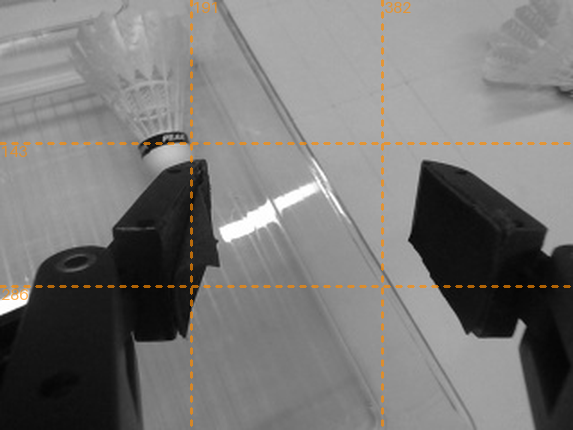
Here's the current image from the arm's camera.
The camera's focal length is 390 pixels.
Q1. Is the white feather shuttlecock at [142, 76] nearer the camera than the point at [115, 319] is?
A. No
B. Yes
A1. A. No

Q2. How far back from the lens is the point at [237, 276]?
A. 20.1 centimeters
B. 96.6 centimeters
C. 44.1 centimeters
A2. A. 20.1 centimeters

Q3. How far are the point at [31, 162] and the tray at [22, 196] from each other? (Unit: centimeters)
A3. 2.1 centimeters

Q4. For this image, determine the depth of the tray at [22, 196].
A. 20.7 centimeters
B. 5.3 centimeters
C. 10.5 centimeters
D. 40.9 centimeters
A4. A. 20.7 centimeters

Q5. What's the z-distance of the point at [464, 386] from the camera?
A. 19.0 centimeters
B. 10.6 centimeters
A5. A. 19.0 centimeters

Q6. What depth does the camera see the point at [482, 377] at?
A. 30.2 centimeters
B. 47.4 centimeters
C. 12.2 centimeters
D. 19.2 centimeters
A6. D. 19.2 centimeters

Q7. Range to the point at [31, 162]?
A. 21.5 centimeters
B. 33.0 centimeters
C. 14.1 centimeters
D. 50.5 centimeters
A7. A. 21.5 centimeters

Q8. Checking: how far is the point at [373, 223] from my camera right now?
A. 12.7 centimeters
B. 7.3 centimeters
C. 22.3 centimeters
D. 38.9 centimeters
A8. C. 22.3 centimeters

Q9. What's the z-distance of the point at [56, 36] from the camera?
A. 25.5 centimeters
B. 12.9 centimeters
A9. A. 25.5 centimeters

